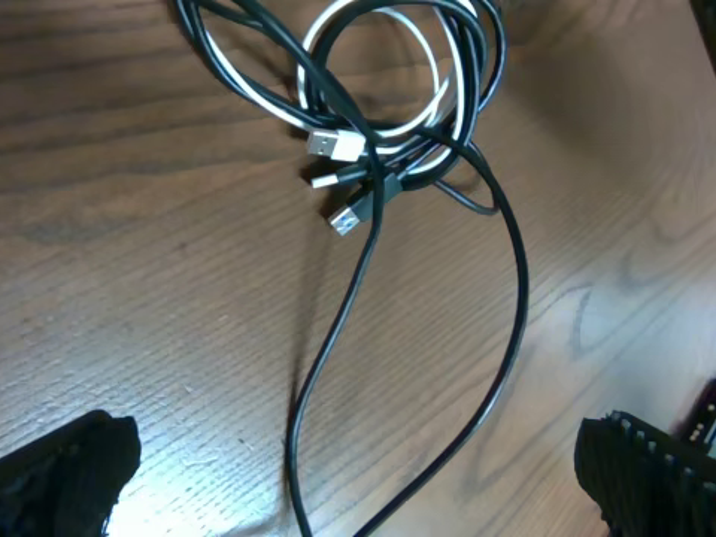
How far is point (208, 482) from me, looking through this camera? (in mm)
208 mm
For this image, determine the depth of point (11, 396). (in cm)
17.0 cm
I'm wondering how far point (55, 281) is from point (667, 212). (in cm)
51.2 cm
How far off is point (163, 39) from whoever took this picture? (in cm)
20.2 cm
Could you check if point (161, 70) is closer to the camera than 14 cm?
no
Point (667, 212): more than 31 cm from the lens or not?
yes
